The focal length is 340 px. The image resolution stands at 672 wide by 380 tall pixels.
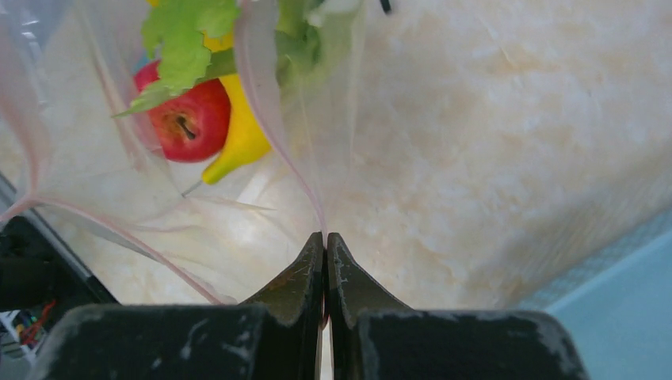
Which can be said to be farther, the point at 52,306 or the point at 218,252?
the point at 52,306

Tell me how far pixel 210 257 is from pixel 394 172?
22.2cm

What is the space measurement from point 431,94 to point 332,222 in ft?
0.53

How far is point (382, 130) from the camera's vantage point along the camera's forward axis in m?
0.35

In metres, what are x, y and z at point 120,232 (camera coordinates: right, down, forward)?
(-0.264, 0.050, 0.415)

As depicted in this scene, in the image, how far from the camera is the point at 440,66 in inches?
13.48

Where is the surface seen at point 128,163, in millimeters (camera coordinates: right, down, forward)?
(-261, -36, 428)

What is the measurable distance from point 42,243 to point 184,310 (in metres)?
0.54

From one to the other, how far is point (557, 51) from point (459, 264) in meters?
0.22

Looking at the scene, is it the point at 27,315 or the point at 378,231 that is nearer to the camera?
the point at 378,231

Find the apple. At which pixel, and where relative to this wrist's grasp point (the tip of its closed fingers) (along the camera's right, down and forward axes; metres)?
[187, 118], offset (-0.100, -0.073, 0.091)

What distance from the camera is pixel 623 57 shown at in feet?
0.99

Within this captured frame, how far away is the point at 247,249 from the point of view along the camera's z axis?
1.210ft

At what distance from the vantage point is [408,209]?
0.33m

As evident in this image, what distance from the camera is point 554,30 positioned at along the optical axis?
0.32 m

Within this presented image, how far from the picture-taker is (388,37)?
0.36 m

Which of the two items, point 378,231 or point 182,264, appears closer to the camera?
point 378,231

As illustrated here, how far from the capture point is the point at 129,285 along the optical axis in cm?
40.1

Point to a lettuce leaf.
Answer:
[182,40]
